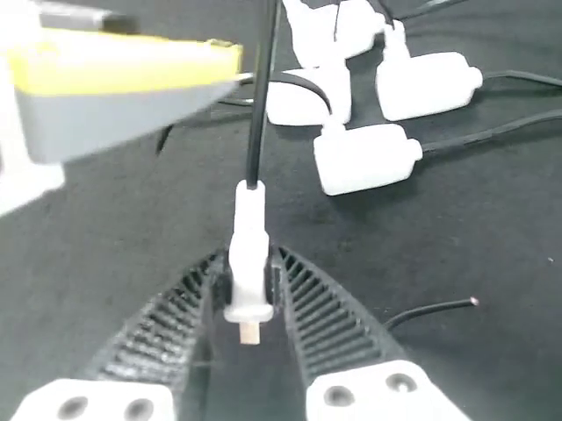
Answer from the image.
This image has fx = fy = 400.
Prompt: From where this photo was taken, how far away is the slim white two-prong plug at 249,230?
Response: 12.1 centimetres.

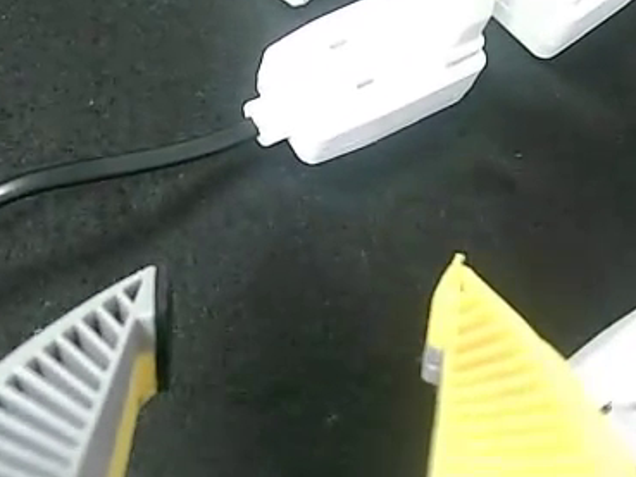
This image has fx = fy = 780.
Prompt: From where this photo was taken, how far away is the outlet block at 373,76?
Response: 18.4 centimetres.

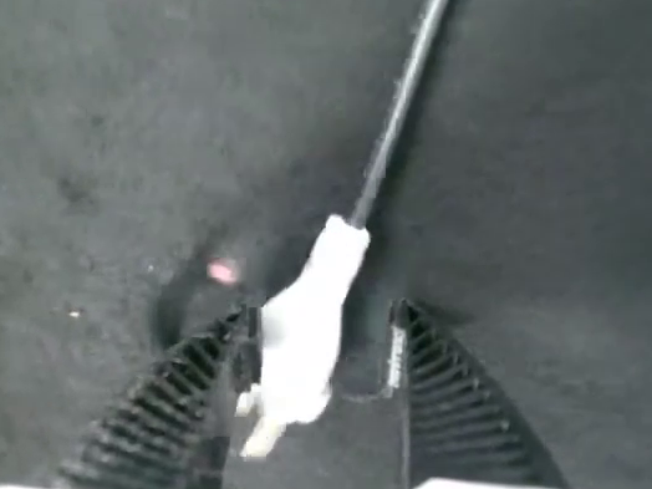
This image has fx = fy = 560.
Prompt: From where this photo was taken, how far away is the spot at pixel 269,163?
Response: 11.2 centimetres.

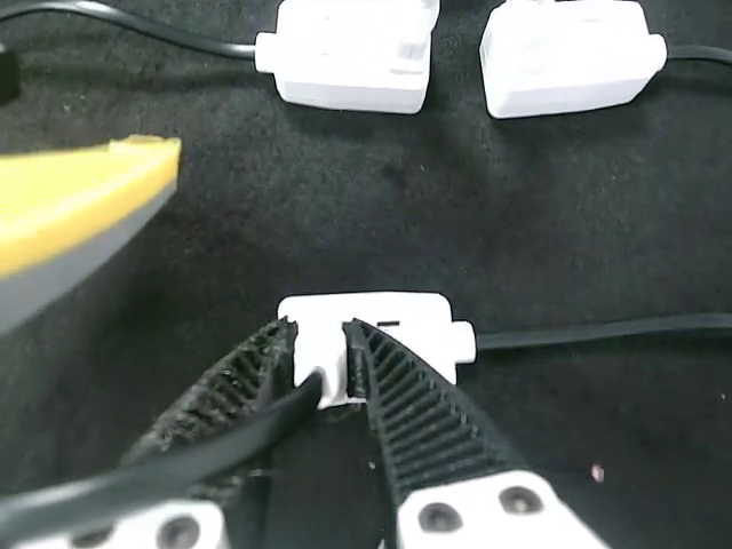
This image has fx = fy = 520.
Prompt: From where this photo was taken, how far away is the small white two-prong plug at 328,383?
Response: 12.2 centimetres.

